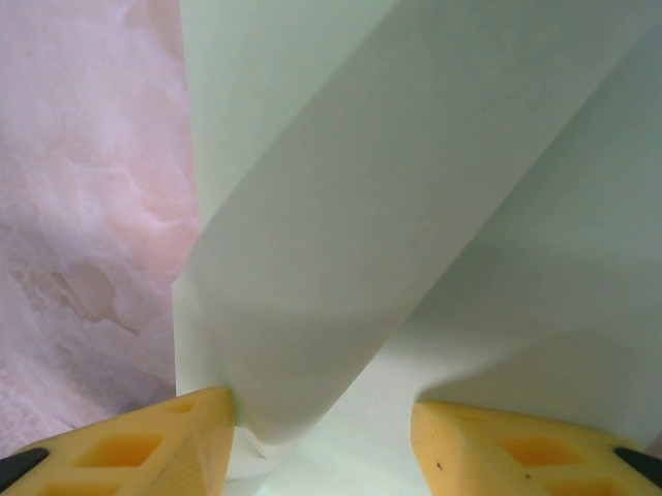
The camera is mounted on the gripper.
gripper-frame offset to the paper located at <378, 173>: right by 0.6cm, up by 5.6cm, back by 0.8cm
